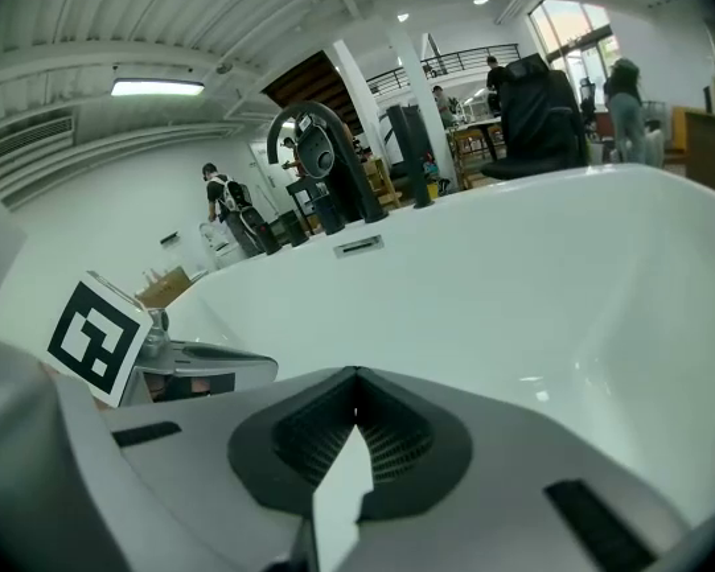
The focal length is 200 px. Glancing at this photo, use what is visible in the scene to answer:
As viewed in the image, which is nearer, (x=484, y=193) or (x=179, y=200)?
(x=484, y=193)

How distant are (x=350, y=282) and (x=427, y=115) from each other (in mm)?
2755

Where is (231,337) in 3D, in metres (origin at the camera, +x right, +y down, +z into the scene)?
(-0.484, 0.206, 0.691)

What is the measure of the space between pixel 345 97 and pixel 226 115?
218.2 cm

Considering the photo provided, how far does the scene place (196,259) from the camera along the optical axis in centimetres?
250.4

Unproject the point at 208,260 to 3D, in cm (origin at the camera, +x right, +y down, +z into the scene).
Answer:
(-234.9, -36.2, 268.0)

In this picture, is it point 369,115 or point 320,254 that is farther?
point 369,115

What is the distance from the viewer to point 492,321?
1.305 feet

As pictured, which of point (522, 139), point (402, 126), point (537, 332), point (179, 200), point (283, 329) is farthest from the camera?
point (179, 200)

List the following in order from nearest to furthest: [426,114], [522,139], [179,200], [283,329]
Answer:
1. [283,329]
2. [522,139]
3. [426,114]
4. [179,200]

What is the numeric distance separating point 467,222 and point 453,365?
0.369m

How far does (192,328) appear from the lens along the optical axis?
60.0 centimetres

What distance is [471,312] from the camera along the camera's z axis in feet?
1.321

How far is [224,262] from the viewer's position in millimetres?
2731

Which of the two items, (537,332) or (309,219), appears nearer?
(537,332)

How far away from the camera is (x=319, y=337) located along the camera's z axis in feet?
1.850

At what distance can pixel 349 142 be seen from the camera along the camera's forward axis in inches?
12.36

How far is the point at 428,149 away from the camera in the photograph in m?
2.439

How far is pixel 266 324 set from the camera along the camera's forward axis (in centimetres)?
60.3

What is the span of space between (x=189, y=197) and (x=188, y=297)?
305.2 cm

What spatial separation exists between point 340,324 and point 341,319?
1.9cm

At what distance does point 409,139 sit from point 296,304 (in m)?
0.464

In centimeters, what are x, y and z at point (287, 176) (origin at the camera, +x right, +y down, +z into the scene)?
(-176.7, -274.2, 441.4)
